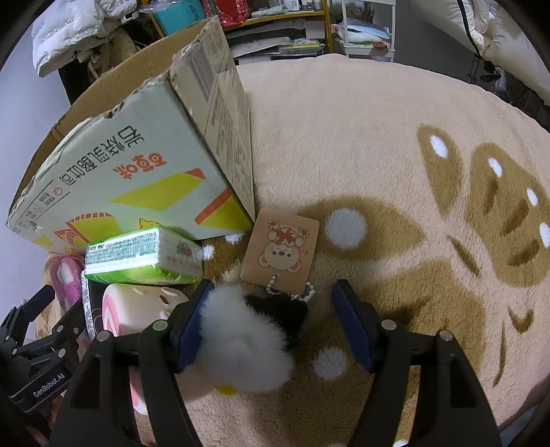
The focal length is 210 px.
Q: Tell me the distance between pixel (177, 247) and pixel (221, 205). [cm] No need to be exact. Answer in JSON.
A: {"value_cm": 4}
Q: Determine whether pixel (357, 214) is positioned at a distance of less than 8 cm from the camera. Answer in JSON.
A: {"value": false}
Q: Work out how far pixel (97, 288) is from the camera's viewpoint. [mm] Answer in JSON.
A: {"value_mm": 110}
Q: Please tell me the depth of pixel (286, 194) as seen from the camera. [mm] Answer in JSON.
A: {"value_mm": 150}
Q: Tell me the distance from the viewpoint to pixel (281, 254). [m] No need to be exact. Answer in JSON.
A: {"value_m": 0.13}
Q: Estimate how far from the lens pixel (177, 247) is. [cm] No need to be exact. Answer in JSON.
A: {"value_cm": 12}
